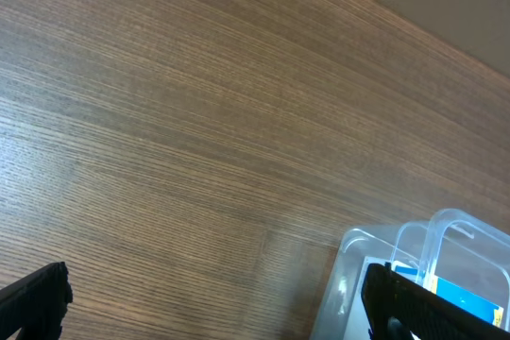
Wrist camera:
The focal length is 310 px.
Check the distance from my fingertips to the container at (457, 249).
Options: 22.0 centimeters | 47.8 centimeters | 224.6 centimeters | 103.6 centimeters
22.0 centimeters
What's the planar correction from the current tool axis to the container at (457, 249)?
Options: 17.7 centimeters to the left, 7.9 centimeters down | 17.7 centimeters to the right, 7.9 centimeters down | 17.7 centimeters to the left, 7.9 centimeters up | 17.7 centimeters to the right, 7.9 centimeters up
17.7 centimeters to the right, 7.9 centimeters down
